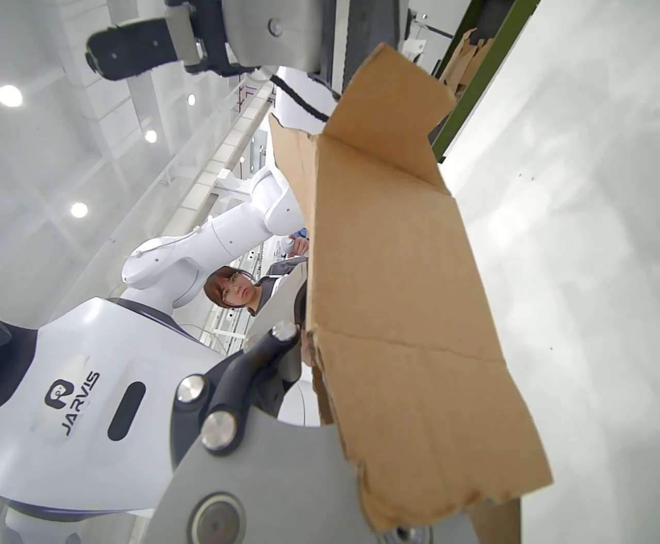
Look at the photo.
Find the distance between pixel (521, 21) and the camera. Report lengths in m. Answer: Estimated at 0.512 m.
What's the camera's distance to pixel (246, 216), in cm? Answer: 42.1 cm or so.
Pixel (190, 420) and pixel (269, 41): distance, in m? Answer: Around 0.176 m, point to point.
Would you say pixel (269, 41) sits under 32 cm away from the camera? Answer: yep
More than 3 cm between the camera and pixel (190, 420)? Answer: yep
